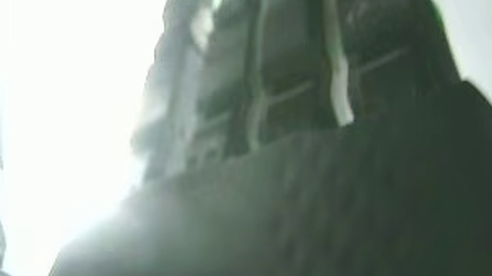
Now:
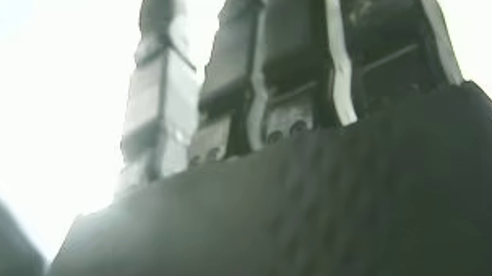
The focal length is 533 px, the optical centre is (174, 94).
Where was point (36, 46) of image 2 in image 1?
out of view
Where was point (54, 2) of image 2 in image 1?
out of view
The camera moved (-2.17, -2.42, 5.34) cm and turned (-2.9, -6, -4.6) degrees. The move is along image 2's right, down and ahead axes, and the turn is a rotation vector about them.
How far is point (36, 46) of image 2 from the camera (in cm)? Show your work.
In image 1: out of view, so can't triangulate
Estimated depth ≈ 50.2 cm
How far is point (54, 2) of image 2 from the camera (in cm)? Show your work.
In image 1: out of view, so can't triangulate
Estimated depth ≈ 46.9 cm
